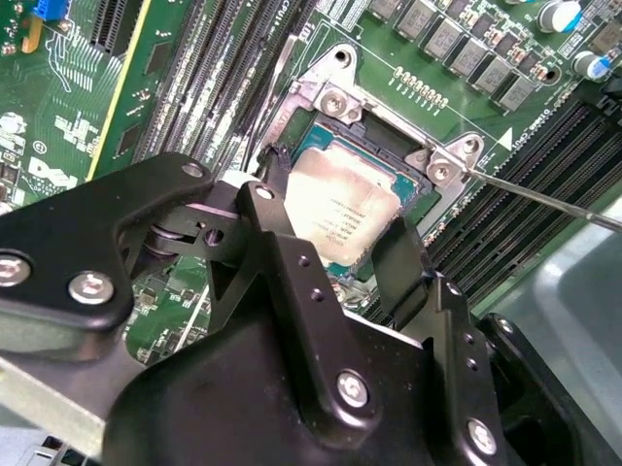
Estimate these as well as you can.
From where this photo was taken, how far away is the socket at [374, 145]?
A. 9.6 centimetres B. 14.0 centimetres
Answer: B.
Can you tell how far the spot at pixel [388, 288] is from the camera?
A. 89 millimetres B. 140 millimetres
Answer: B.
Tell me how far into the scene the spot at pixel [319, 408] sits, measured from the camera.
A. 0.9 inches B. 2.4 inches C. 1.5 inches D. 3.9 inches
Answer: B.
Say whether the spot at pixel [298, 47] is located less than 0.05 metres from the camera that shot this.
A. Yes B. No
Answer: B.
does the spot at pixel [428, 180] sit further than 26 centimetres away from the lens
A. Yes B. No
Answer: B.
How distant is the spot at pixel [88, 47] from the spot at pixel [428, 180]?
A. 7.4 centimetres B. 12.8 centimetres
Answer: B.
